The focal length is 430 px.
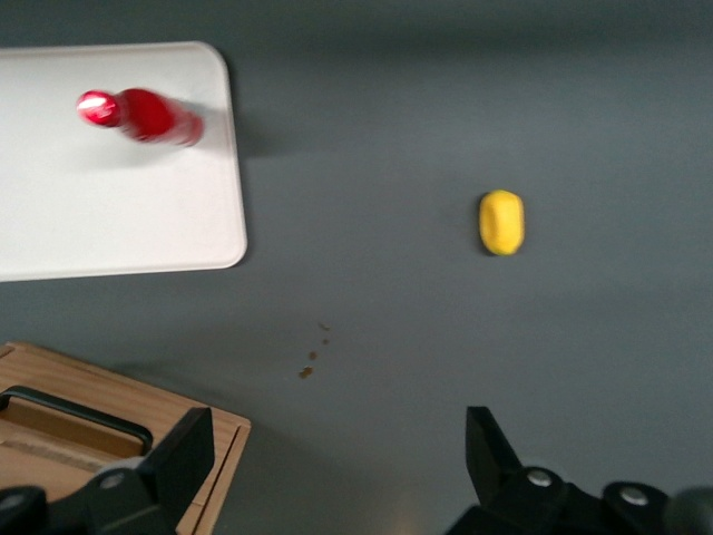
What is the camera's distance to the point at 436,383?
614 millimetres

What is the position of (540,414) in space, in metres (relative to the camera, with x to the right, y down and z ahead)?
(0.266, 0.217, 0.635)

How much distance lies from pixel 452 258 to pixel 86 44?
0.505 m

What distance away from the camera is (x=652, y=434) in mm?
654

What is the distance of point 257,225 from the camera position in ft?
1.796

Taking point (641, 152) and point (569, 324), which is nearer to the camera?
point (641, 152)

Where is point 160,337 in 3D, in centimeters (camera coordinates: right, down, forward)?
(-27.2, 9.4, 57.8)

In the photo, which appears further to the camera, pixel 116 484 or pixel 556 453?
pixel 556 453

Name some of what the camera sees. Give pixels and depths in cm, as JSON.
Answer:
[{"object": "bottle", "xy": [139, 114], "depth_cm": 37.9}, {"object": "tray", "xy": [113, 212], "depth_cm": 53.3}]

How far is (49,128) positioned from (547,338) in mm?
694

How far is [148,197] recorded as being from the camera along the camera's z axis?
53.0 cm

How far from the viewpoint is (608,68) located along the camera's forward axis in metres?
0.518

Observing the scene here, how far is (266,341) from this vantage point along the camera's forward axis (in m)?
0.587

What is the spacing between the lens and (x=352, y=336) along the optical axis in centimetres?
59.0

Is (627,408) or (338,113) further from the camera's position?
(627,408)

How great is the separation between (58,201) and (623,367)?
31.36 inches

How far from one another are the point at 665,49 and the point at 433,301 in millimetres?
417

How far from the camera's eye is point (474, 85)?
516 millimetres
